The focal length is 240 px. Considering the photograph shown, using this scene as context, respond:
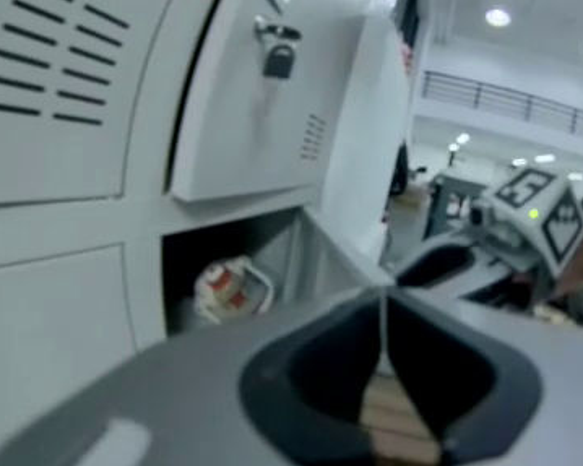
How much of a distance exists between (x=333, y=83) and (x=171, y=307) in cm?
44.6

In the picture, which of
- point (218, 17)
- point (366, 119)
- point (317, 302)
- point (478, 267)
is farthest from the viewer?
point (366, 119)

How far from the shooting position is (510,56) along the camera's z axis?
311.3 cm

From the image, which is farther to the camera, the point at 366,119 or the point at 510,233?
the point at 366,119

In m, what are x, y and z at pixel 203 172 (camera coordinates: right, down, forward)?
(-0.065, -0.041, 0.182)

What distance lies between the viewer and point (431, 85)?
14.560 feet

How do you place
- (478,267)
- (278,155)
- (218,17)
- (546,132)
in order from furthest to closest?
(546,132) > (278,155) > (478,267) > (218,17)

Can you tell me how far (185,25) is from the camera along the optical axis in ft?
0.439

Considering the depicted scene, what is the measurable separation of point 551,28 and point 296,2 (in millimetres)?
6639

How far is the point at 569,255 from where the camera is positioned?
12.0 cm

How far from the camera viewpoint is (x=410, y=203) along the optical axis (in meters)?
3.928

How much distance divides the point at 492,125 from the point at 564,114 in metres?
1.961

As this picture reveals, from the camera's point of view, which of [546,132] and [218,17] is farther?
[546,132]

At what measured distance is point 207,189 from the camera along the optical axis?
0.192 m

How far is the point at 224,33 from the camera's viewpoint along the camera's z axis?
0.459ft

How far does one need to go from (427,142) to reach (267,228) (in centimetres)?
597.1

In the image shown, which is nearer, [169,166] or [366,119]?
[169,166]

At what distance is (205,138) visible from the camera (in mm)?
170

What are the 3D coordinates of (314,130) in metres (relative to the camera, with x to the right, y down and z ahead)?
(0.026, -0.139, 0.319)

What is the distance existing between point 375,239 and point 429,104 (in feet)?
18.706

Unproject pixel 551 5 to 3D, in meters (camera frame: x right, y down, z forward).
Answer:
(4.504, -4.130, 1.466)

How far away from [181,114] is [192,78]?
0.027 m

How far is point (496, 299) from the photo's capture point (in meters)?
0.158
